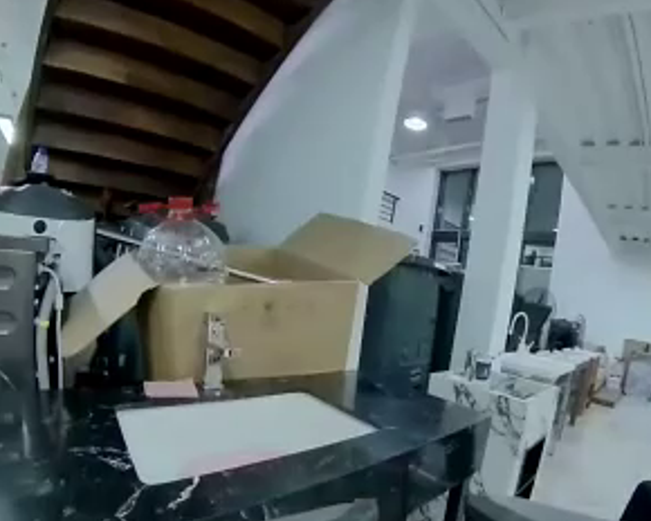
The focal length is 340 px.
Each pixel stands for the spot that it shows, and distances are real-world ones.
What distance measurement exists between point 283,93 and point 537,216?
16.027 ft

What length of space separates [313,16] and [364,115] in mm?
779

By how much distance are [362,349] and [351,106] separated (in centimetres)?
113.1

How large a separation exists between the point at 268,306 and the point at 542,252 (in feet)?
18.26

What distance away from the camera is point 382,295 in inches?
60.48

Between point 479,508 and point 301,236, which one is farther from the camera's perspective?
point 301,236

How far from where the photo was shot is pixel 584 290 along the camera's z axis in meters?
4.50

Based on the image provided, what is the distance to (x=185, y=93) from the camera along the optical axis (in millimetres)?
2014

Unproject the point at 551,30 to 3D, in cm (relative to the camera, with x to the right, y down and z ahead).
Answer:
(125.7, -149.5, 164.2)

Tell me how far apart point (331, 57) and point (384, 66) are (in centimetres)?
50.2

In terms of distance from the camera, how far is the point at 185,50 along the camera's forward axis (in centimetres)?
177.4

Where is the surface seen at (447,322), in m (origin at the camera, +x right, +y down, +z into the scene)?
(0.729, 0.363, 1.918)

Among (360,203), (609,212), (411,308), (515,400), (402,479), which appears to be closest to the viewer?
(402,479)

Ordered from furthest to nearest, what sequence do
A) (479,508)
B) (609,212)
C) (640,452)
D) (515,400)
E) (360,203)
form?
(609,212) → (640,452) → (360,203) → (515,400) → (479,508)

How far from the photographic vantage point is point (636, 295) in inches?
150.65

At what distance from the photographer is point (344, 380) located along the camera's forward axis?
3.079ft

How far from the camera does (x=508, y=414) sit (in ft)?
3.37

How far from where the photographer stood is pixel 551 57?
72.93 inches

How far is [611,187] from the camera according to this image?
10.352ft

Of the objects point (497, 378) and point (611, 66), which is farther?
point (611, 66)

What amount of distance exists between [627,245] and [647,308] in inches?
42.58

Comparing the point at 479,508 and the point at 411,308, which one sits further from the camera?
the point at 411,308

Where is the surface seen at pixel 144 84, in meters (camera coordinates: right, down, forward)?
(-1.051, -1.013, 1.875)
